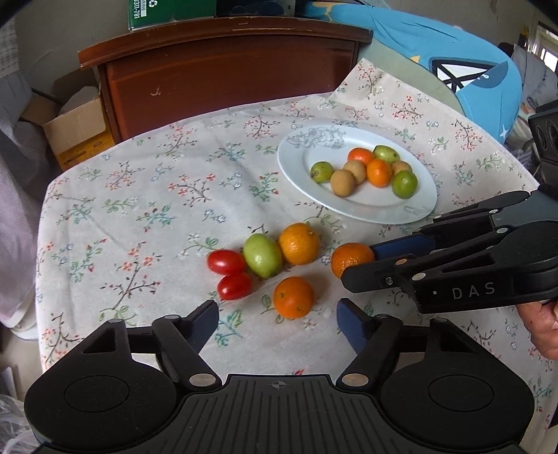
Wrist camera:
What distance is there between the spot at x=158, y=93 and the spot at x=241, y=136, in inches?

5.5

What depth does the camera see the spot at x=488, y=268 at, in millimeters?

82

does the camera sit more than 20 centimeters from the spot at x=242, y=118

yes

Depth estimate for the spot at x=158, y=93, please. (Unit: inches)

11.5

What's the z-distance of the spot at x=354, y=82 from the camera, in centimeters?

41.0

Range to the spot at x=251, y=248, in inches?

7.8

